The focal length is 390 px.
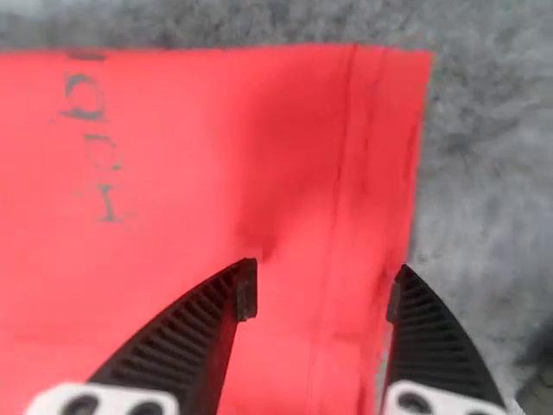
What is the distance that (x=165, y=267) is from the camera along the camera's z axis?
0.476 ft

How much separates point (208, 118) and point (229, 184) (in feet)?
0.077

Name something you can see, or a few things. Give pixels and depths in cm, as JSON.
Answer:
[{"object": "red shirt", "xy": [173, 217], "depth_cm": 13.9}]

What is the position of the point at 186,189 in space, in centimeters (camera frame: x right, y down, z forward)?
(-3.4, -0.6, 13.5)

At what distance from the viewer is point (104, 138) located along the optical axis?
0.128 m

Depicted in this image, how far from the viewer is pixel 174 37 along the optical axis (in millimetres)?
123

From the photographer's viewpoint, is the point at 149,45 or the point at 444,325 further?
the point at 149,45

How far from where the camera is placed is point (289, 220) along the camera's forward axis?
13.9 cm

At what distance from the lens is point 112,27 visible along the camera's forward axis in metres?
0.122

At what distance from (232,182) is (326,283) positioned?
5.1cm

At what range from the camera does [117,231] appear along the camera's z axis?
0.462 ft

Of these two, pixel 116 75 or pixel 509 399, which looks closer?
pixel 116 75

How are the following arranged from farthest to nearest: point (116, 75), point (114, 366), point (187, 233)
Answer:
point (187, 233), point (116, 75), point (114, 366)

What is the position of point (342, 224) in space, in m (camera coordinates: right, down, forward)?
(0.020, 0.006, 0.138)

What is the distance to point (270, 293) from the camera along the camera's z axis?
0.149 meters

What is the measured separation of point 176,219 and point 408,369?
0.297 feet

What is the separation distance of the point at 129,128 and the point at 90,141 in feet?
0.046

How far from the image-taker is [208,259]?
14.4cm
